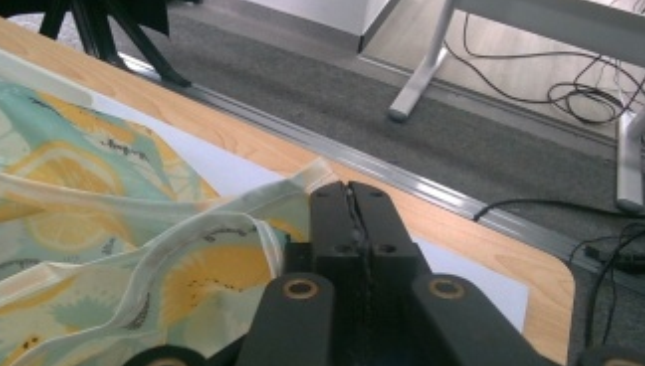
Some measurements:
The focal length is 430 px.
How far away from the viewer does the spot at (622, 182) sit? 1.391 metres
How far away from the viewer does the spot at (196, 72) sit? 1.563 metres
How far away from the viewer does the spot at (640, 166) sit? 1.451 metres
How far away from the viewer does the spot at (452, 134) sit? 1.493 metres
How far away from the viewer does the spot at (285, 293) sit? 0.070 metres
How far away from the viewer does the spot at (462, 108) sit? 1.595 metres
